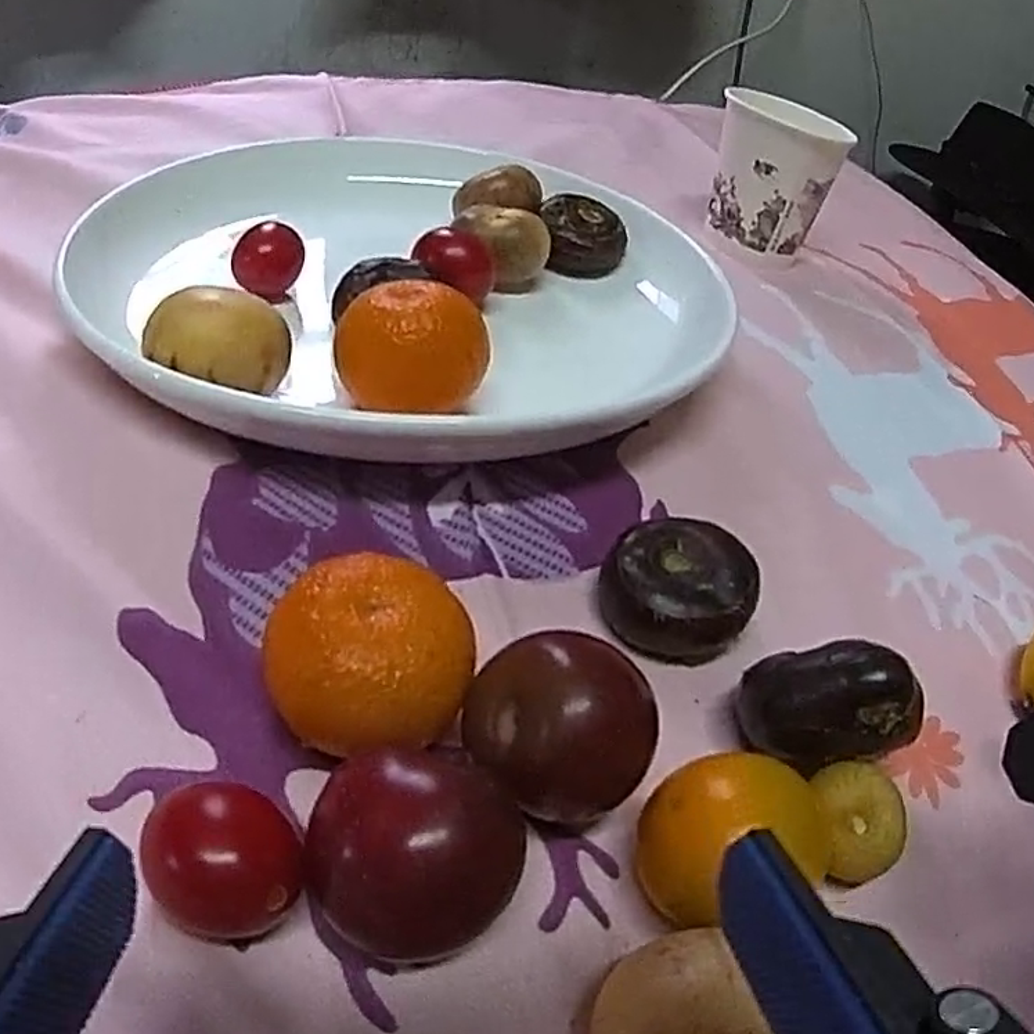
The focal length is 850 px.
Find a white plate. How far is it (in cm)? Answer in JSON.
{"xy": [588, 355], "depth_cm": 30.5}
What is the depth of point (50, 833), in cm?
16.3
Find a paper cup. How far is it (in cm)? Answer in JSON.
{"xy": [781, 155], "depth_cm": 34.3}
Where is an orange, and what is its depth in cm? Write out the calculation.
Position in the image: (366, 648)
Opposite edges: (262, 667), (475, 637)
Apparent span = sqrt((475 - 262)**2 + (667 - 637)**2) = 215 px
Physical span ~ 4.4 cm
Depth = focal length * physical span / apparent span = 850 * 4.4 / 215 = 17.4 cm
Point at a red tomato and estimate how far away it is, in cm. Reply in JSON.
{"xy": [219, 849], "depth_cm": 14.3}
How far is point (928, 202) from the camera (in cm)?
105.5
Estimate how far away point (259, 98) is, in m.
0.478
